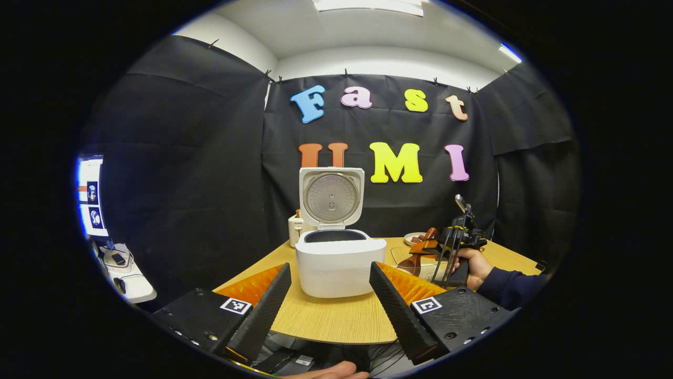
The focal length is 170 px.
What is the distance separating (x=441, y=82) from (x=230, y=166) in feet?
5.50

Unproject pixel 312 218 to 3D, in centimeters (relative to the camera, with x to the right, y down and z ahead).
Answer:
(-8.1, 10.7, 58.7)

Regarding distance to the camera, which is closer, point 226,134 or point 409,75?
point 226,134

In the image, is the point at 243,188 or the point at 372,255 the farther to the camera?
the point at 243,188

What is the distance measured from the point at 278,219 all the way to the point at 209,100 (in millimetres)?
936

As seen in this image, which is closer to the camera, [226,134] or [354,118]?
[226,134]

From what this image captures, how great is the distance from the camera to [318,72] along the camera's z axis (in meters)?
1.00

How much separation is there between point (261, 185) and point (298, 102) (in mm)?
701

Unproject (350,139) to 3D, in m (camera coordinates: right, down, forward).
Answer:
(0.093, -0.372, 0.991)

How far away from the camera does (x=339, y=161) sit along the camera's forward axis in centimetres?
99.3

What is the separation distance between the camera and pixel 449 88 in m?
0.84

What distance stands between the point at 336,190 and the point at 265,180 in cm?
62.4

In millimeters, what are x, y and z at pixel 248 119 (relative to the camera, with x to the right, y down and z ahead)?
(-538, -513, 858)

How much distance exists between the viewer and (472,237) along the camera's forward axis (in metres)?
0.27

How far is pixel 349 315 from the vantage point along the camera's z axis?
0.29m

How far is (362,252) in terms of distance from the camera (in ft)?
1.07

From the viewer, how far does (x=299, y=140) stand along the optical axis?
3.325 feet

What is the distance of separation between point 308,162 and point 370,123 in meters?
0.49

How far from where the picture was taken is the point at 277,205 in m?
1.02

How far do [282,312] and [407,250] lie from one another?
22.70 inches

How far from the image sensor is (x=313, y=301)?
342 millimetres

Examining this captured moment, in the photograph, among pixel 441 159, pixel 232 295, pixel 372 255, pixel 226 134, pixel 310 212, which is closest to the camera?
pixel 232 295

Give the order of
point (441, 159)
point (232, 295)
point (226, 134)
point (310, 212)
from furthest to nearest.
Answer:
point (441, 159)
point (226, 134)
point (310, 212)
point (232, 295)
